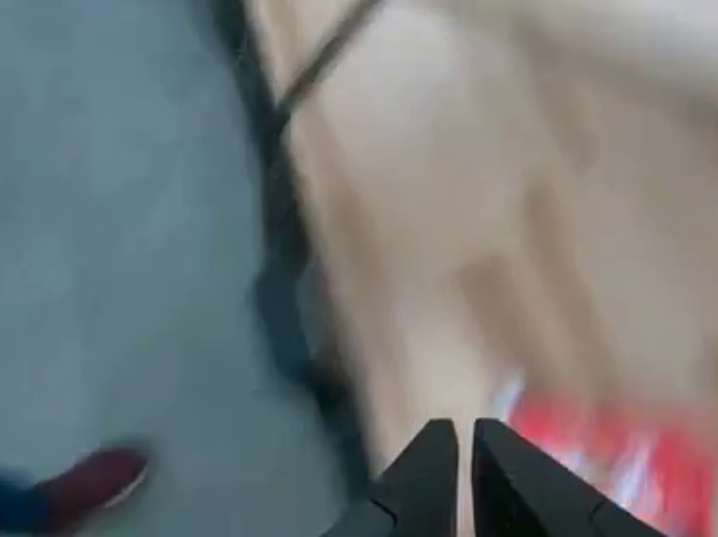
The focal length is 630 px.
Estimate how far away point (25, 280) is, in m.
1.256
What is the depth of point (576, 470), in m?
0.255
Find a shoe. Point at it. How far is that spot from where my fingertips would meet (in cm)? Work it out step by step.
Where the fingertips would meet: at (468, 449), depth ≈ 10.9 cm
Shoe: at (104, 478), depth ≈ 106.3 cm
Ahead = object depth - fingertip depth = 106.3 - 10.9 = 95.4 cm
Right of the fingertips ≈ -52.9 cm
Down from the fingertips ≈ 21.4 cm
Total distance = sqrt(ahead^2 + right^2 + down^2) = sqrt(95.4^2 + (-52.9)^2 + 21.4^2) = 111.2 cm
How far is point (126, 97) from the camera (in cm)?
133.6
